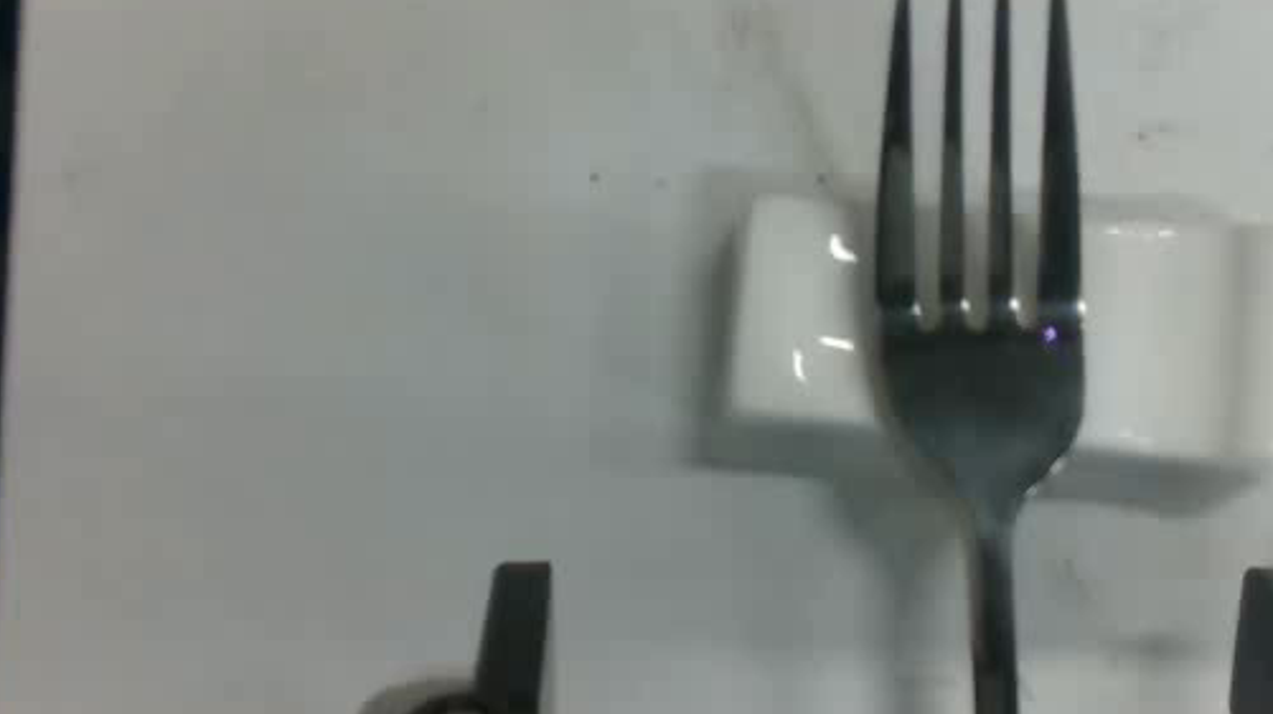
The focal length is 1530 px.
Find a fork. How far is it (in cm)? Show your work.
Location: (982, 387)
Endpoints: (890, 411), (1083, 403)
Span in pixels = sqrt((1083 - 890)^2 + (411 - 403)^2) = 193 px
Real span: about 2.5 cm
Distance = focal length * real span / span in pixels = 1530 * 2.5 / 193 = 19.8 cm
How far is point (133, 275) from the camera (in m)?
0.241
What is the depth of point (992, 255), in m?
0.210
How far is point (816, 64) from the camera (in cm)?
23.0
